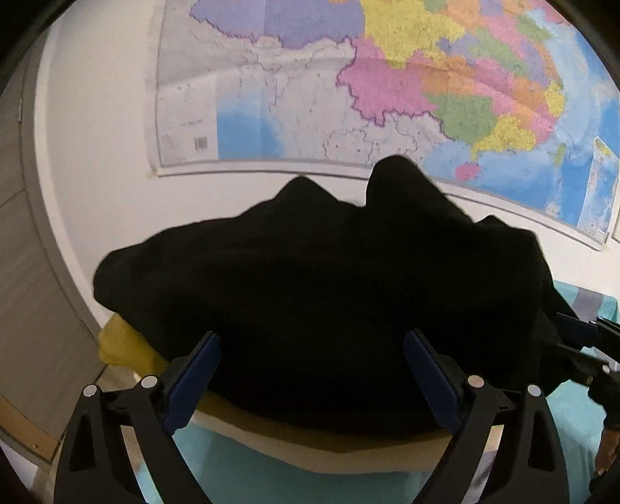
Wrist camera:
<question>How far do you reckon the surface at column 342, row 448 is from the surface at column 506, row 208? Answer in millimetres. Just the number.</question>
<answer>334</answer>
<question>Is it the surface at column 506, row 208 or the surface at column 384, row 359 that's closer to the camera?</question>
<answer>surface at column 384, row 359</answer>
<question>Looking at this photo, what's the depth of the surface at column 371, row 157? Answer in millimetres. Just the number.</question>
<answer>253</answer>
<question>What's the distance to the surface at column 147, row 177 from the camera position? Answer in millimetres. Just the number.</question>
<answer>329</answer>
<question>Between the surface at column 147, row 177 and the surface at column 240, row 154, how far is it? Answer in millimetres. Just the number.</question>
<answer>196</answer>
